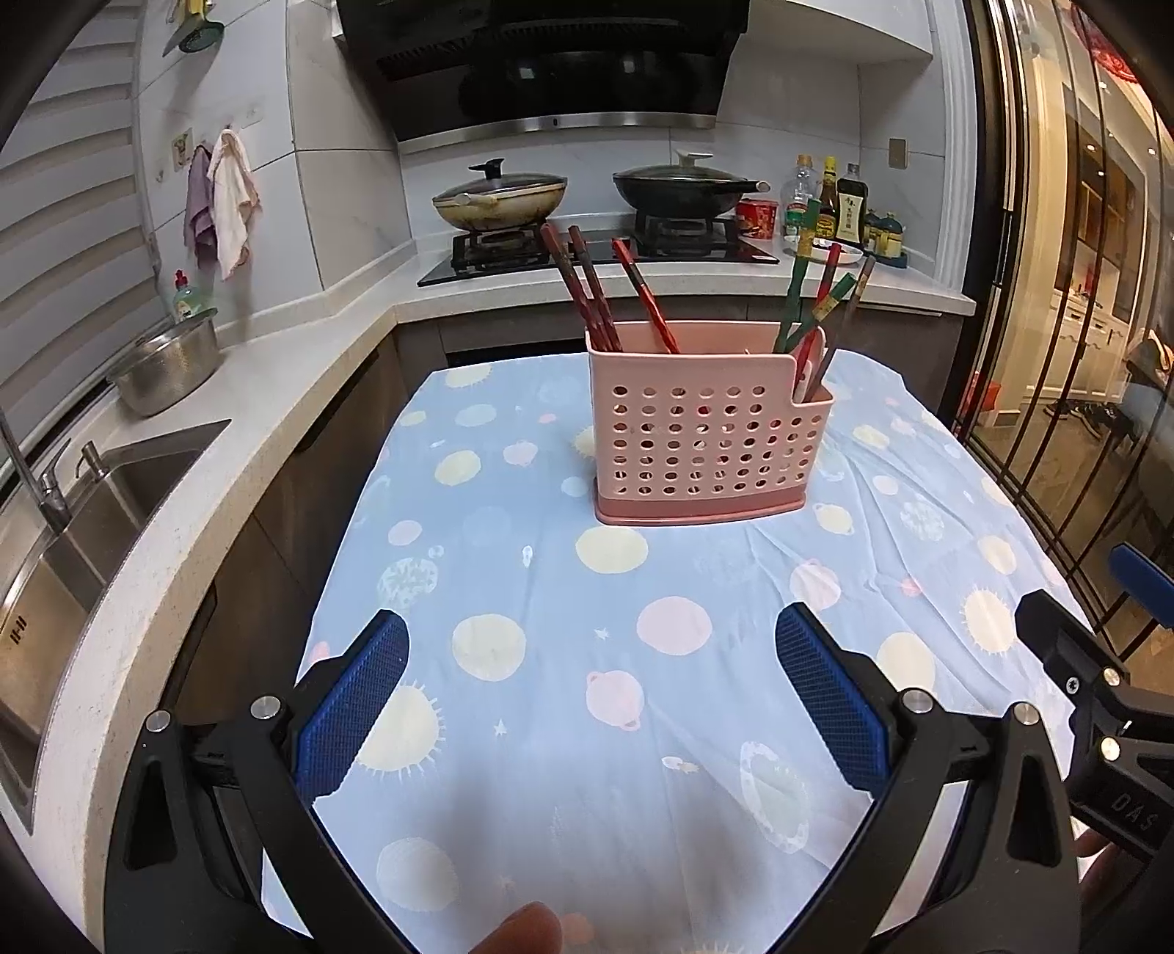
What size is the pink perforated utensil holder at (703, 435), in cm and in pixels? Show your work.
True span: about 15.9 cm
Opposite edges: (708, 321), (716, 521)
Span in pixels = sqrt((716 - 708)^2 + (521 - 321)^2) = 200 px
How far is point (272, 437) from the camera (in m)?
0.41
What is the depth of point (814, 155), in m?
1.03
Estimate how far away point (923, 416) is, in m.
0.47
